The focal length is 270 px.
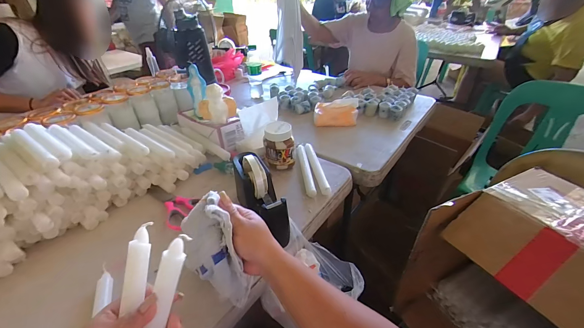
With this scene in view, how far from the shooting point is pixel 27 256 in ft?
1.62

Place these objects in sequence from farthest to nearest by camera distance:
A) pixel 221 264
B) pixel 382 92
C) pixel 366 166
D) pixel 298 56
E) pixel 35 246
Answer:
pixel 298 56
pixel 382 92
pixel 366 166
pixel 35 246
pixel 221 264

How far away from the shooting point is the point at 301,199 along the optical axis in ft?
1.93

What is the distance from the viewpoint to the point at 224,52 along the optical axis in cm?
142.8

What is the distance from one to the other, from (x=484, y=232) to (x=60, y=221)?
2.594 ft

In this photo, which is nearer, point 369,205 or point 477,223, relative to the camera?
point 477,223

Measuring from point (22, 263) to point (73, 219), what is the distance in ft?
0.33

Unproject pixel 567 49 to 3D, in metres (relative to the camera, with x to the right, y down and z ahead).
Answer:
(1.724, -0.716, 1.685)

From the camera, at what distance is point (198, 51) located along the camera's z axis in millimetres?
928

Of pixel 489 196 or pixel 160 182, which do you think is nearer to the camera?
pixel 489 196

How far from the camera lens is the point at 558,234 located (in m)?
0.46

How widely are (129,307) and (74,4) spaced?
158.0 centimetres

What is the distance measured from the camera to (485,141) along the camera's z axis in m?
1.27

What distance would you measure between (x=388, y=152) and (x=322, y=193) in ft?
0.88

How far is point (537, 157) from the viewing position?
2.168 ft

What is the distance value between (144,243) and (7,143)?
479 mm

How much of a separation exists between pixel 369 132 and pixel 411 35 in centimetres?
69.6

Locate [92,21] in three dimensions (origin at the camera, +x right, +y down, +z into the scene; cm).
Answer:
(-105.5, -75.7, 142.6)

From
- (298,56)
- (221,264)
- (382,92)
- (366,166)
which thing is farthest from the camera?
(298,56)

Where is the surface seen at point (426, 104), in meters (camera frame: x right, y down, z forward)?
(0.509, -0.227, 1.022)

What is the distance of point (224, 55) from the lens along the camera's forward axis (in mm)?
1406

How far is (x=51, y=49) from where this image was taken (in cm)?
122.3
